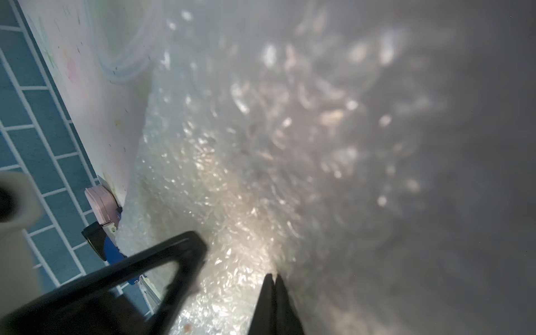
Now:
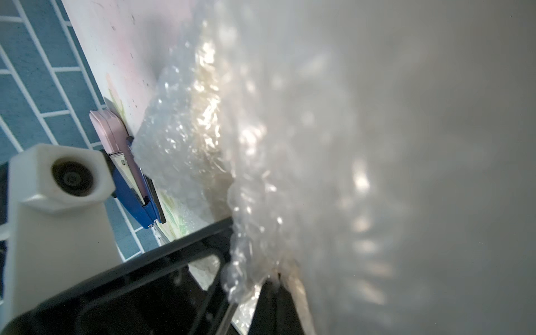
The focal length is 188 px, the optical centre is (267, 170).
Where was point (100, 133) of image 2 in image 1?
[94, 207]
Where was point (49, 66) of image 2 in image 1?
[52, 155]
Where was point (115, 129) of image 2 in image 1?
[107, 202]
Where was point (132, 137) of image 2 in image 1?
[121, 208]
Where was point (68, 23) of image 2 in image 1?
[70, 121]
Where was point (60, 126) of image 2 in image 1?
[58, 202]
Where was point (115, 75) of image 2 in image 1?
[109, 167]
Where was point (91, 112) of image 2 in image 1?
[86, 189]
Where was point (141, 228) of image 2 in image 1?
[127, 284]
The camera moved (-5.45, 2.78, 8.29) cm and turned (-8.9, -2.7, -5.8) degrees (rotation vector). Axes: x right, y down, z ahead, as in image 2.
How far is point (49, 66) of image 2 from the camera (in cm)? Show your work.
Match in image 1: (52, 155)
Lens distortion: small, but non-square pixels can throw off triangulation
Estimated depth ≈ 31.1 cm
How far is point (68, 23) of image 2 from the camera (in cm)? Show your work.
Match in image 1: (70, 121)
Lens distortion: small, but non-square pixels can throw off triangulation
Estimated depth ≈ 31.0 cm
